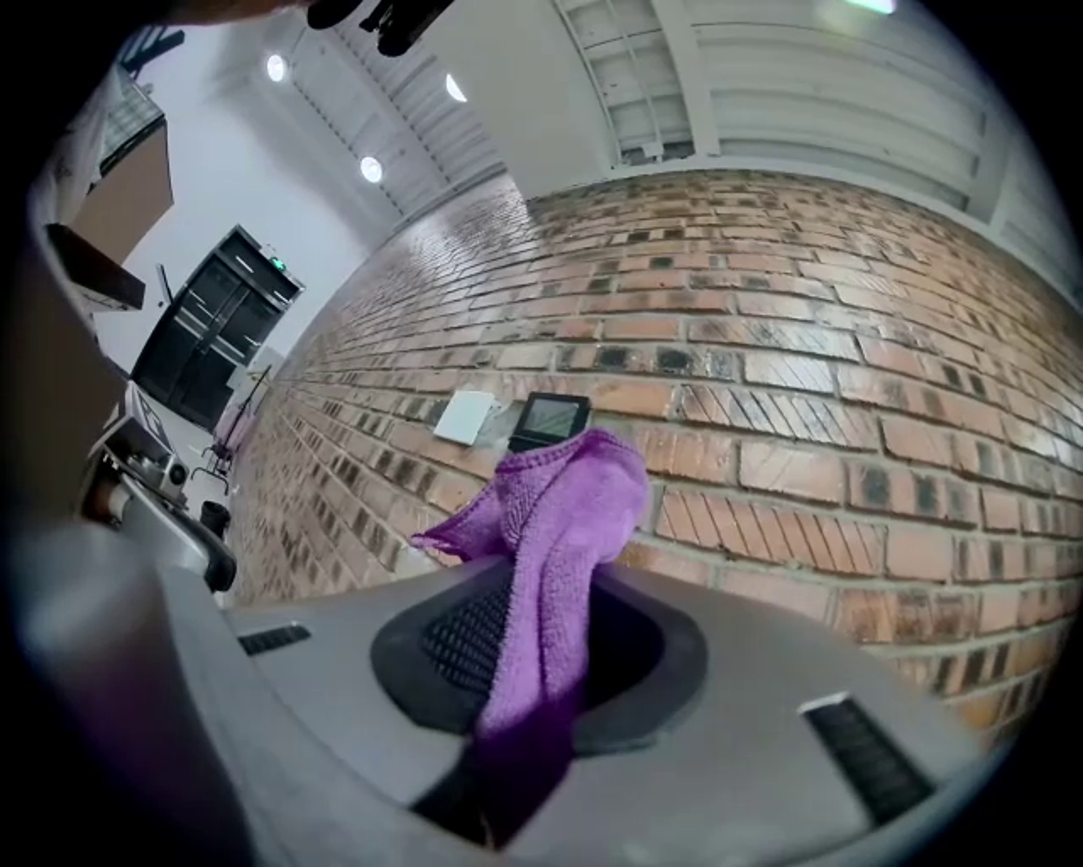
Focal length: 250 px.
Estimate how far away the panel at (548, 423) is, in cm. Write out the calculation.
Actual size: about 9.2 cm
Endpoints: (516, 423), (586, 423)
Size in the image = 586 - 516 = 70 px
Distance = focal length * actual size / size in the image = 250 * 9.2 / 70 = 32.9 cm
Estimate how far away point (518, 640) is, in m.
0.07
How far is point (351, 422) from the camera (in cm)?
60.5
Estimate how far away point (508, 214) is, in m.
0.92
